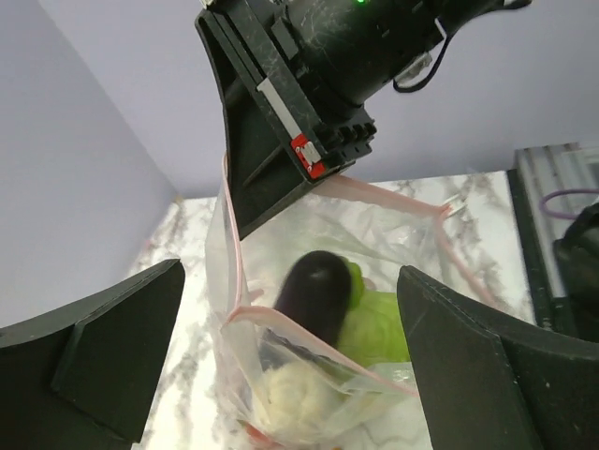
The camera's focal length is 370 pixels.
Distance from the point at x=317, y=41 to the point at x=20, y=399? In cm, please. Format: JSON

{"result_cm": 15.0}

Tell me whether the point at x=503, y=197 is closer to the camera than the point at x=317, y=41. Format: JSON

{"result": false}

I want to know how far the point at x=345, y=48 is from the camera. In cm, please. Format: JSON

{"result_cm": 14.9}

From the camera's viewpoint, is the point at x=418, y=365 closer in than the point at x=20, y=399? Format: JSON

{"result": false}

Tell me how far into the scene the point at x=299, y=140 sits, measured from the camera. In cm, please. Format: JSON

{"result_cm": 16.1}

